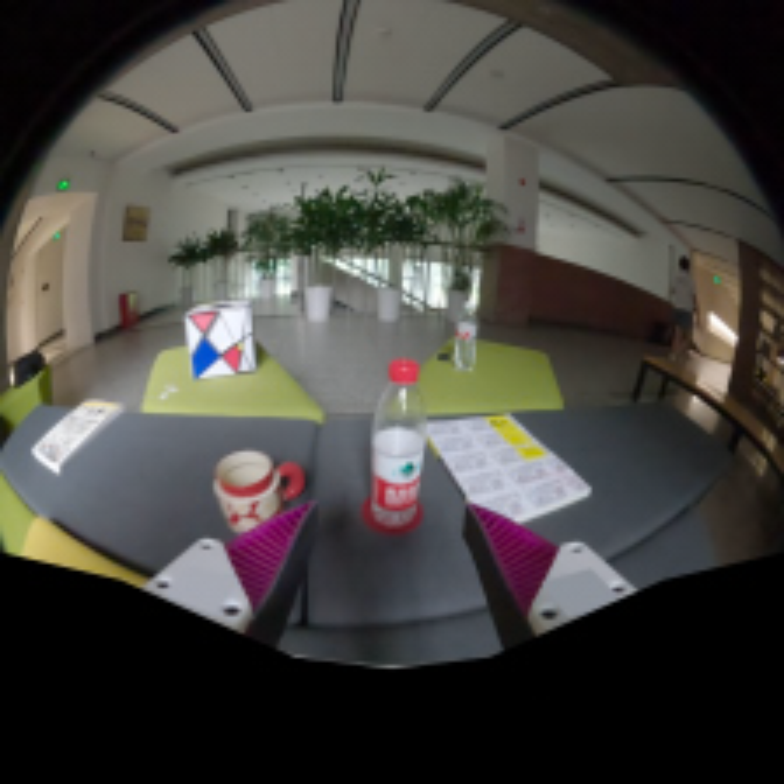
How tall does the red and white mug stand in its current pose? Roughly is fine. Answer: 93 millimetres
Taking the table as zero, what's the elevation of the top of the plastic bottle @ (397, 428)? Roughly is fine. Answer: 225 millimetres
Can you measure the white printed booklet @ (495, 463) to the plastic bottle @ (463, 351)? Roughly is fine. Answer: 555 millimetres
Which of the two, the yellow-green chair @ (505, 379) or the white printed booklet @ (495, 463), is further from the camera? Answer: the yellow-green chair
